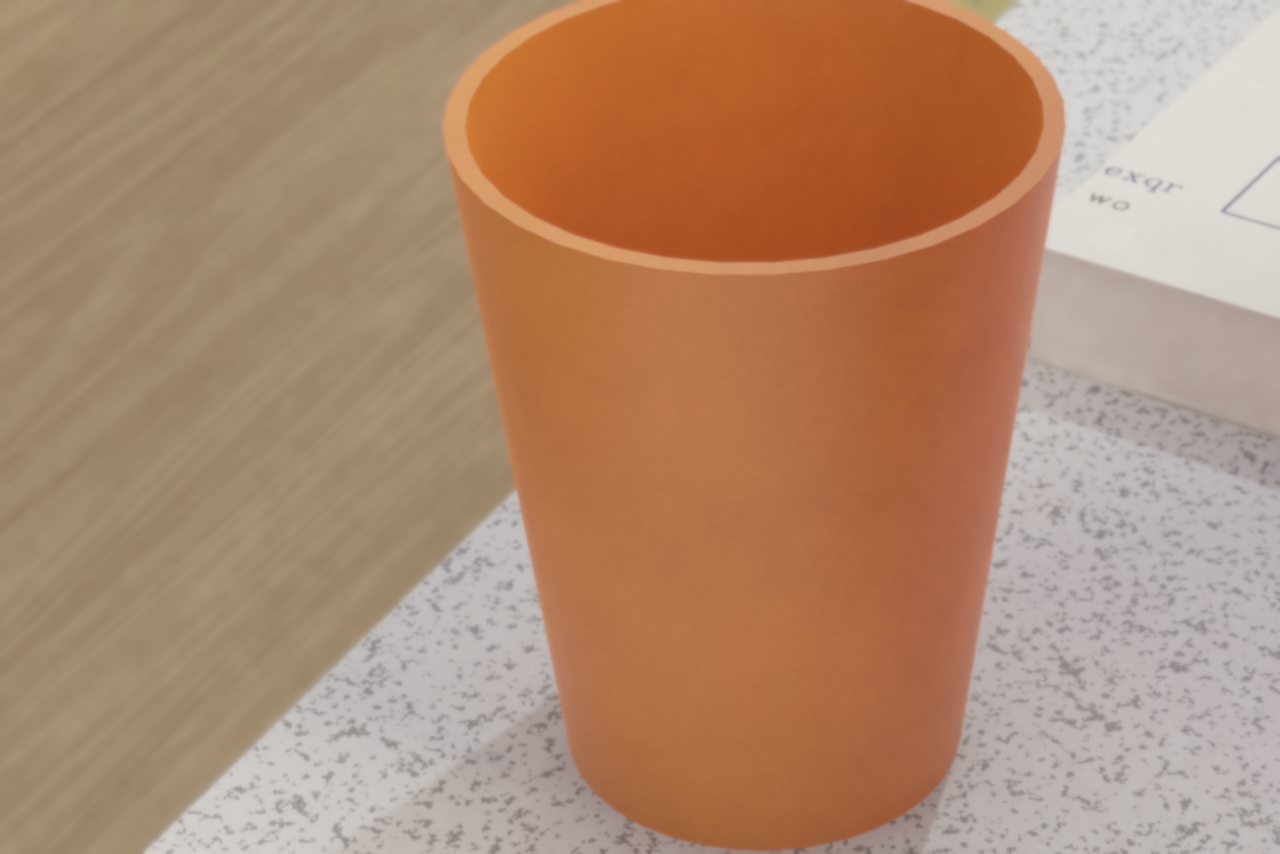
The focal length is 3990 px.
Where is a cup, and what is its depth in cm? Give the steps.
Location: (758, 408)
Edge pixels: (503, 425), (1014, 425)
Size in pixels = 1014 − 503 = 511 px
True size ≈ 7.2 cm
Distance = focal length × true size / size in pixels = 3990 × 7.2 / 511 = 56.2 cm
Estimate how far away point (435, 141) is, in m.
1.069
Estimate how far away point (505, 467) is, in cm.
115.3
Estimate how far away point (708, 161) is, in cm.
59.5
